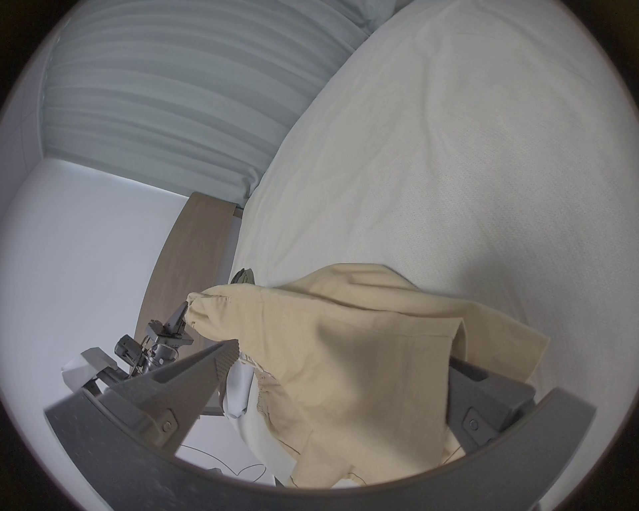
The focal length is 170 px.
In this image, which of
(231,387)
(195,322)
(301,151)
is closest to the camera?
(195,322)

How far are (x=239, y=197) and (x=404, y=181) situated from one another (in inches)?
53.71

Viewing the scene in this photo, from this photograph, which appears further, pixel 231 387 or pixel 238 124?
pixel 238 124

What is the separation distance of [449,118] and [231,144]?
1.262 metres

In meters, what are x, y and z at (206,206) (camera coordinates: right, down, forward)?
(-0.886, -0.390, 1.184)

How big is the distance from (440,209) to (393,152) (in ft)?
0.346

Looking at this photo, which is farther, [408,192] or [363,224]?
[363,224]

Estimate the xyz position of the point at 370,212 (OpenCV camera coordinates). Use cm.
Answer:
(6.0, -5.1, 19.5)

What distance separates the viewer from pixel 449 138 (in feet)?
0.401

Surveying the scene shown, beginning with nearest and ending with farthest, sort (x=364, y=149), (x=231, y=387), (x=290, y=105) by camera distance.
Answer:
1. (x=364, y=149)
2. (x=231, y=387)
3. (x=290, y=105)

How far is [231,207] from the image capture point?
130.7 cm

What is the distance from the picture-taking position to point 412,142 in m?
0.160

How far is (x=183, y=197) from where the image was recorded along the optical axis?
3.850 feet

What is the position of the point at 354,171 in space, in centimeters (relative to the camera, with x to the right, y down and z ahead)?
(5.5, -12.7, 24.3)

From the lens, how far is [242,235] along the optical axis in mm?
1010

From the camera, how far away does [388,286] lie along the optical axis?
135mm

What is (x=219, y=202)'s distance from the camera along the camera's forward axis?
126.5cm

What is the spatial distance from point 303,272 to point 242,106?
1118 mm

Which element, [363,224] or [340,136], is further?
[340,136]

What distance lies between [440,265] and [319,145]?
425 mm

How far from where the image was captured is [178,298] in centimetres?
80.3

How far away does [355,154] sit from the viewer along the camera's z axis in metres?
0.255

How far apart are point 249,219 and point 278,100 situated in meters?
0.727
